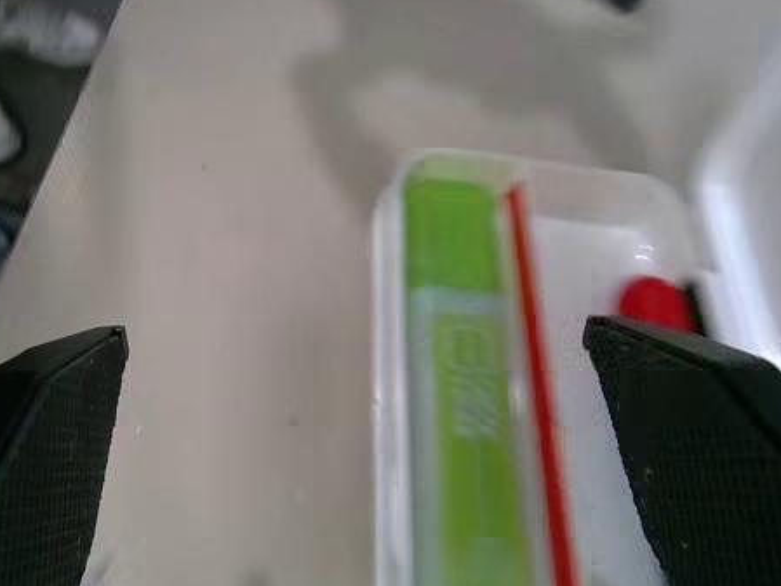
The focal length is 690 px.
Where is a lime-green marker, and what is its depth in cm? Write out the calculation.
Pixel: (473, 564)
Endpoints: (411, 413), (509, 410)
Span in pixels = sqrt((509 - 411)^2 + (413 - 410)^2) = 98 px
Actual span ≈ 2.4 cm
Depth = focal length * actual span / span in pixels = 690 * 2.4 / 98 = 16.9 cm
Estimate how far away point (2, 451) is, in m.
0.064
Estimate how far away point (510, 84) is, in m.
0.247
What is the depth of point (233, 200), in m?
0.211
